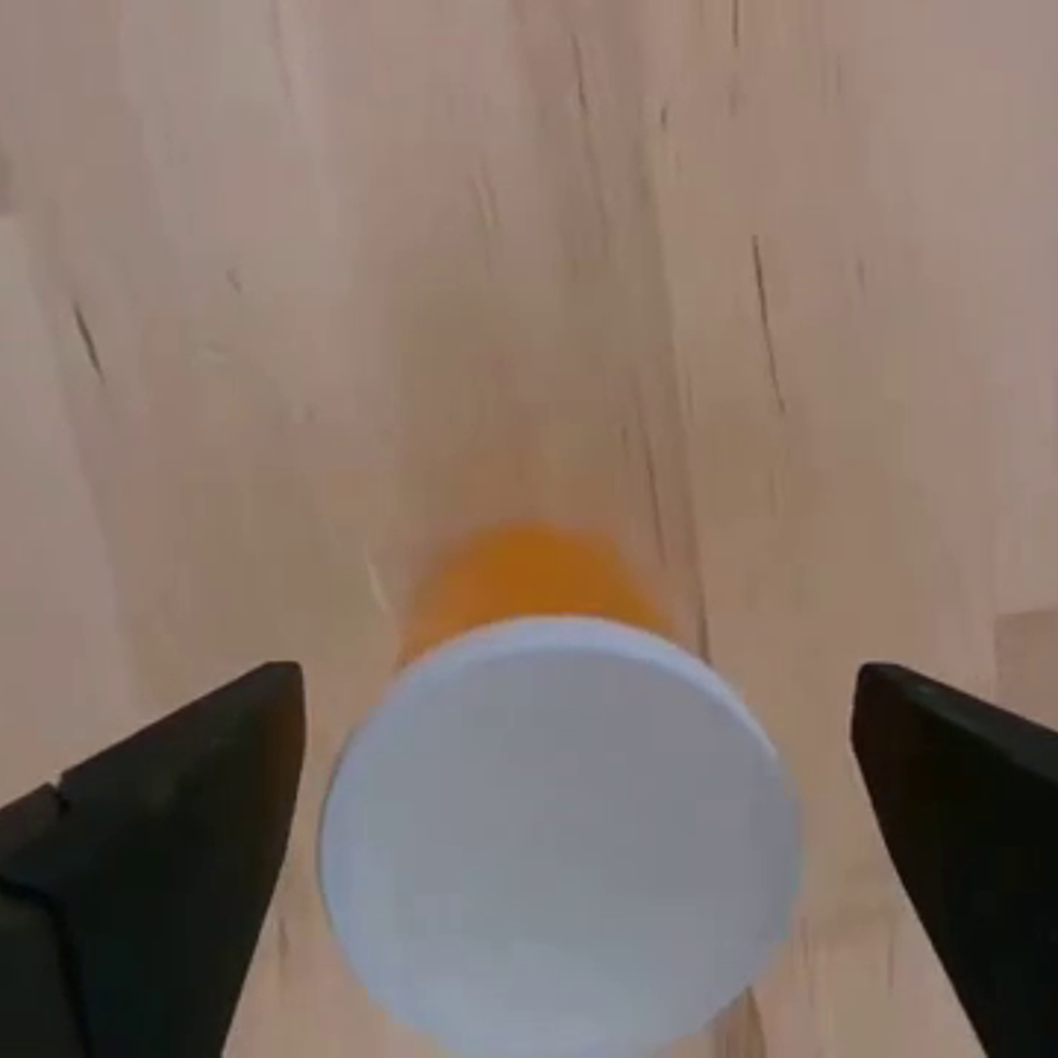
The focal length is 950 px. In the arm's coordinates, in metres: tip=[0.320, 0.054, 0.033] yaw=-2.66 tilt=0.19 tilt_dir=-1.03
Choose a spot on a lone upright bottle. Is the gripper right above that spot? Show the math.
Lone upright bottle: pixel (556, 794)
Going straight down, the gripper lands at: (594, 697)
Offset right in the picture ≈ -0.006 m
Offset up in the picture ≈ 0.000 m
Picture right, in the arm's axes = (cos(yaw), sin(yaw)) = (cos(-2.66), sin(-2.66)) = (-0.886, -0.463)
Picture up, in the arm's axes = (-sin(yaw), cos(yaw)) = (0.463, -0.886)
Move = offset right * picture right + offset up * picture up = -0.006 * (-0.886, -0.463) + 0.000 * (0.463, -0.886) = (0.005, 0.003) m
Goal = tip + move = (0.320, 0.054) + (0.005, 0.003) = (0.325, 0.057) m
Length of the move = sqrt(0.005^2 + 0.003^2) = 0.006 m
Lined up (within 0.02 m)? 0.006 < 0.02, so yes
